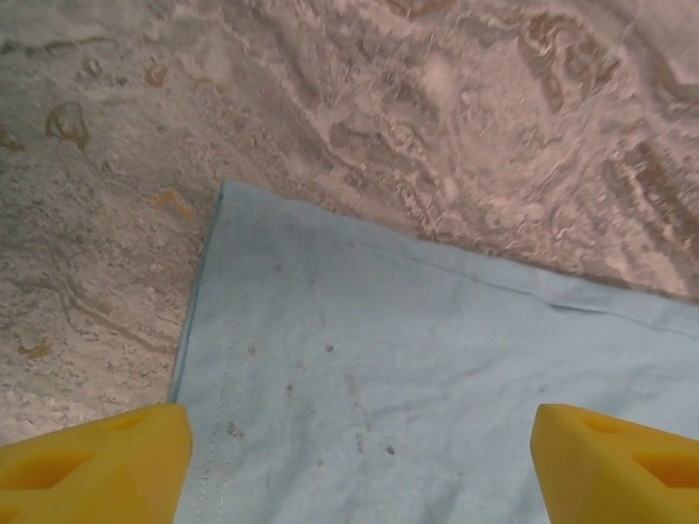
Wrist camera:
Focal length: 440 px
[INFO] farther one between the spot at pixel (361, 291) and the spot at pixel (528, 52): the spot at pixel (528, 52)
[INFO] est. distance the spot at pixel (617, 408) to the spot at pixel (6, 416): 22.7 centimeters
[INFO] depth reading for the spot at pixel (530, 355): 18.0 centimeters
[INFO] how much farther the spot at pixel (283, 63) is than the spot at pixel (6, 416): 3.5 centimeters
[INFO] the spot at pixel (617, 408) camera depth: 18.6 centimeters
[INFO] range to the spot at pixel (448, 498): 16.4 centimeters
[INFO] the spot at pixel (528, 52) distance from the spot at pixel (448, 498): 19.2 centimeters
